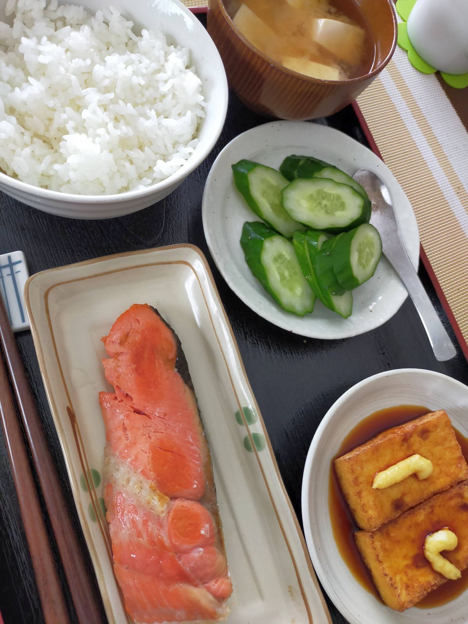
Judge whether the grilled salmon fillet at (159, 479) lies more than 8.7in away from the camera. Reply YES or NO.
YES.
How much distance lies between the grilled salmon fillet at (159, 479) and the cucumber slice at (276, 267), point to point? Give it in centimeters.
13.0cm.
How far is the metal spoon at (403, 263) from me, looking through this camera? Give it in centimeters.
37.0cm.
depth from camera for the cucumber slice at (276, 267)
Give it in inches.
13.7in.
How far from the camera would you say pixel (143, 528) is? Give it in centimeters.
29.7cm.
